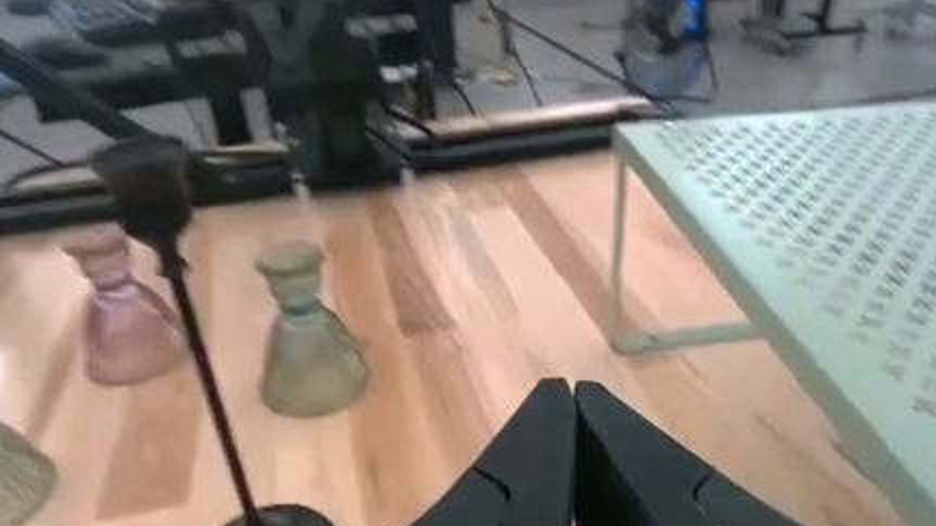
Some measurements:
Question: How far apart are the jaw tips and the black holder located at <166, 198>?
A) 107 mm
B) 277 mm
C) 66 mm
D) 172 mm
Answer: D

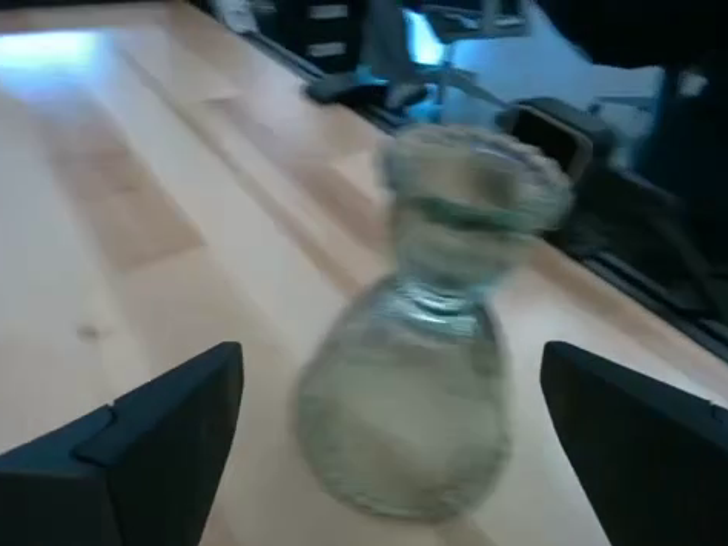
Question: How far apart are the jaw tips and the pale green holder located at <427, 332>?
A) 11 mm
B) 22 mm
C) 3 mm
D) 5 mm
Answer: B

